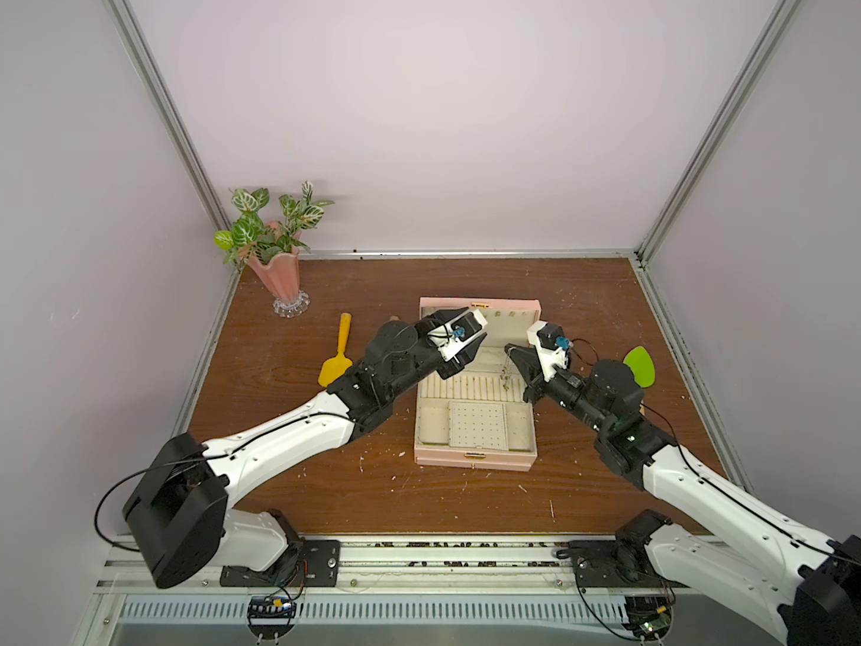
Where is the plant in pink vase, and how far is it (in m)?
(263, 238), 0.966 m
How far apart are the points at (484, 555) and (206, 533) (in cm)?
52.5
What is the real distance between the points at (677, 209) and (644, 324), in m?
0.309
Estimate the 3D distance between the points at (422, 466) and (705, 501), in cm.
49.4
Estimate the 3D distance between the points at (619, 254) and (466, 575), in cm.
94.6
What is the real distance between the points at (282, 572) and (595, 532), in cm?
54.7
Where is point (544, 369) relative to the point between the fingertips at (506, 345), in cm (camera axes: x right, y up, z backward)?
4.0, -2.7, 9.2
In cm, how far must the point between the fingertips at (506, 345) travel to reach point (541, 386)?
10.8
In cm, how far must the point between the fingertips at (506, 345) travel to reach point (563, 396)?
13.6
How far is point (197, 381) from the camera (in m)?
1.039
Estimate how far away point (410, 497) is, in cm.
82.6
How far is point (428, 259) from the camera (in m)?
1.238
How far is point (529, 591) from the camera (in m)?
0.729
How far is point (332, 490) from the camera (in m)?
0.855
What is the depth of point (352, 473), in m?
0.857
